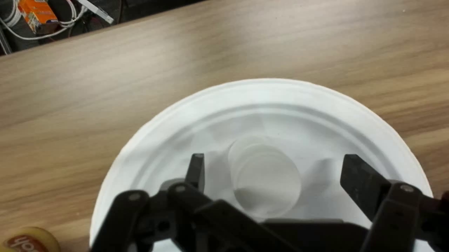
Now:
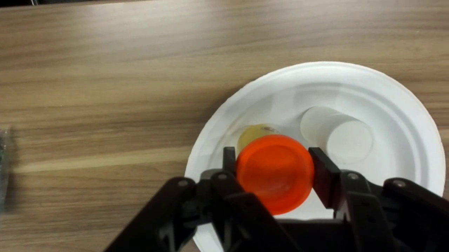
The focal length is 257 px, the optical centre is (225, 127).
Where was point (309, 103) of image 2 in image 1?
[234, 133]
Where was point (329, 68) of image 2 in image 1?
[239, 88]
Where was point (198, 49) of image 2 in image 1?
[88, 96]
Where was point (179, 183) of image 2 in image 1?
on the gripper
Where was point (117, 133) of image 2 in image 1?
[14, 212]
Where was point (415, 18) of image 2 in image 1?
[333, 12]
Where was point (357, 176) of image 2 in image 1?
on the gripper
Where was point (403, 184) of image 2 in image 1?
on the gripper
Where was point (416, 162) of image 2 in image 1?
hidden
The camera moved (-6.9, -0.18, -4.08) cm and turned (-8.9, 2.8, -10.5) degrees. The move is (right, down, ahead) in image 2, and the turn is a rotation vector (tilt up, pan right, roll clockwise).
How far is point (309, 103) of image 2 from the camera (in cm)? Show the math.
In image 1: (234, 133)
Lens distortion: small
Corrected for the turn = (234, 133) rotated by (8.9, -2.8, 10.5) degrees = (224, 94)
Parallax in x = 224 - 309 = -85 px
Pixels from centre = 224 - 225 = -1 px
Depth = (focal length × move right - pixels from centre × move ahead) / parallax = (257 × (-6.9) - (-1) × (-4.08)) / (-85) = (-1773.3 - 4.08) / (-85) = -1777.38 / (-85) = 20.9 cm
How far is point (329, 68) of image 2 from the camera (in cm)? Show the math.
In image 1: (239, 88)
Lens distortion: small
Corrected for the turn = (239, 88) rotated by (8.9, -2.8, 10.5) degrees = (238, 48)
Parallax in x = 238 - 329 = -91 px
Pixels from centre = 238 - 225 = 13 px
Depth = (focal length × move right - pixels from centre × move ahead) / parallax = (257 × (-6.9) - 13 × (-4.08)) / (-91) = (-1773.3 - (-53.04)) / (-91) = -1720.26 / (-91) = 18.9 cm
